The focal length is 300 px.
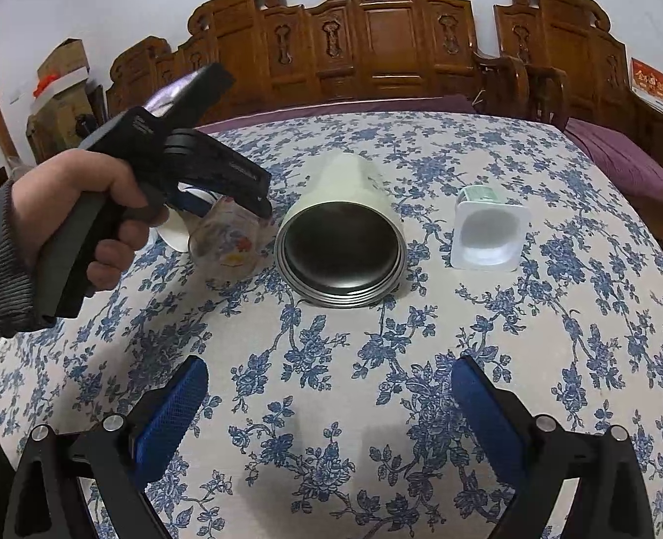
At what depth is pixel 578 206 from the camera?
0.923 ft

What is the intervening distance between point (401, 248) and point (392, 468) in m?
0.141

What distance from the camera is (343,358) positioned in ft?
0.665

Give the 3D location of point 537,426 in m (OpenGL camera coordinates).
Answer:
(0.059, -0.045, -0.063)

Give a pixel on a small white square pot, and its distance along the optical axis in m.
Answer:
[488,234], 0.223 m

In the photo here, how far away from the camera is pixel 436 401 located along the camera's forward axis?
0.554 ft

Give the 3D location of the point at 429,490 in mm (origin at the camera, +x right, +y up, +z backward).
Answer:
(55, -124, -130)

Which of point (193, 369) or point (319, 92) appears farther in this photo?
point (319, 92)

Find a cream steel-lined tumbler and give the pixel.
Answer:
(341,234)

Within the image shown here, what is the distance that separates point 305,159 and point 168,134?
31.0 centimetres

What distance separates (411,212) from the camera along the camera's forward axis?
0.311 meters

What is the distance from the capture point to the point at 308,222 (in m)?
0.216

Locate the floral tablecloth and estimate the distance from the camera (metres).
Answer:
(331, 337), 0.216 metres

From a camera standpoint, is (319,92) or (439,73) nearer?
(439,73)

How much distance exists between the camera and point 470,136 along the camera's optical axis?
44.8cm

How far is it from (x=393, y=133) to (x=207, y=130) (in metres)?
1.052

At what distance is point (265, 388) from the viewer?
19.4cm

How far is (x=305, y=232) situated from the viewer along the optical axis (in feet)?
0.721

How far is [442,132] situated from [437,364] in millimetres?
438

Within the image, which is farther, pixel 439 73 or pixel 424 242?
pixel 439 73
